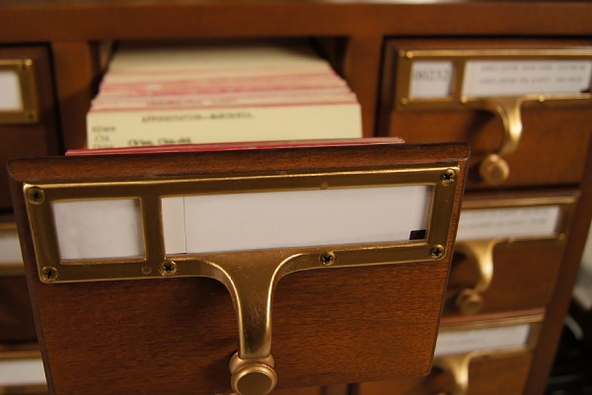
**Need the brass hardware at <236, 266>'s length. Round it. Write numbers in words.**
sixteen centimetres

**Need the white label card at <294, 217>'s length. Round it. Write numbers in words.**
ten centimetres

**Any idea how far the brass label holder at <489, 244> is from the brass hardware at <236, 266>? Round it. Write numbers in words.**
seventeen centimetres

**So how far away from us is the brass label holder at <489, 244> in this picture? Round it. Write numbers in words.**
forty-six centimetres

